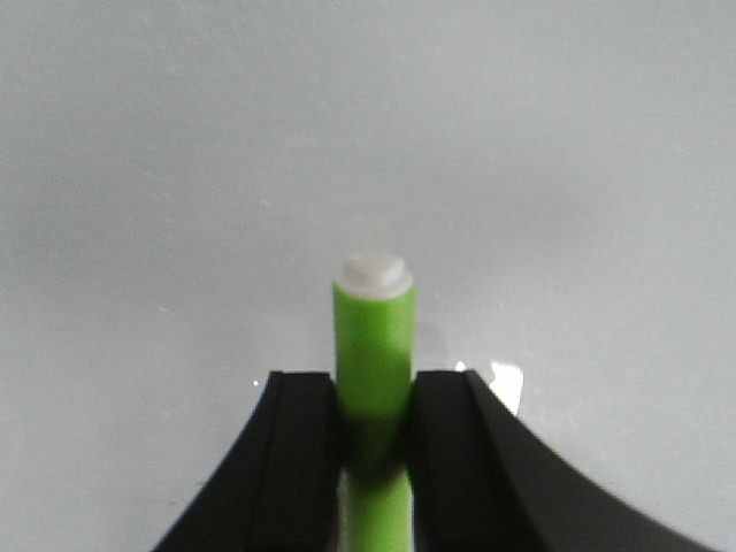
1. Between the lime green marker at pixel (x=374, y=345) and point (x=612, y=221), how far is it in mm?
89 mm.
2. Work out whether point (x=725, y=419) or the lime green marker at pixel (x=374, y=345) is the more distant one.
Point (x=725, y=419).
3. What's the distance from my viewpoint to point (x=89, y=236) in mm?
152 mm.
